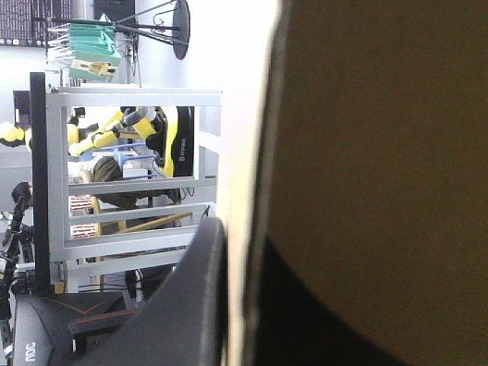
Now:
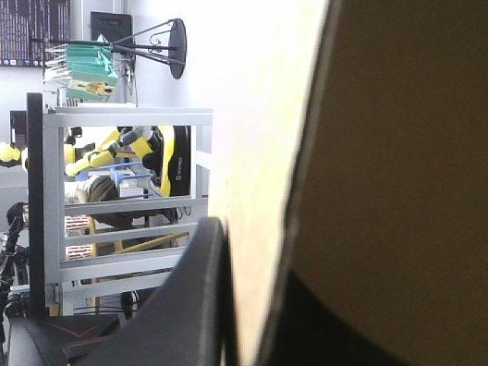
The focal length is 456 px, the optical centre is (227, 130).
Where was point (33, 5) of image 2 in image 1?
out of view
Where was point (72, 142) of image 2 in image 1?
[76, 123]
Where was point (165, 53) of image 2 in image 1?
[169, 33]
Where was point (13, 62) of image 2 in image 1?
[16, 41]
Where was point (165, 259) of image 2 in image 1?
[168, 238]
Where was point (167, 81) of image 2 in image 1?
[171, 62]
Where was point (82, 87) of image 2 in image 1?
[85, 67]
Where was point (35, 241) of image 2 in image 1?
[40, 221]
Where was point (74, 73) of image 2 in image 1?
[77, 53]
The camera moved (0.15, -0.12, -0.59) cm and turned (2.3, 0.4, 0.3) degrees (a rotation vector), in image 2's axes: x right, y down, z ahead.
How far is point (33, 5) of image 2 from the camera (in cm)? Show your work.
Match in image 1: out of view, so can't triangulate
Estimated depth ~ 461.4 cm
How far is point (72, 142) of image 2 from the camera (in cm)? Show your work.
Match in image 1: (76, 123)
Lens distortion: small
With the camera's turn undone = (76, 123) rotated by (-2.3, -0.4, -0.3) degrees = (72, 142)
Disparity in x = 72 - 72 = 0 px, too small to triangulate
Estimated depth ~ 328.7 cm
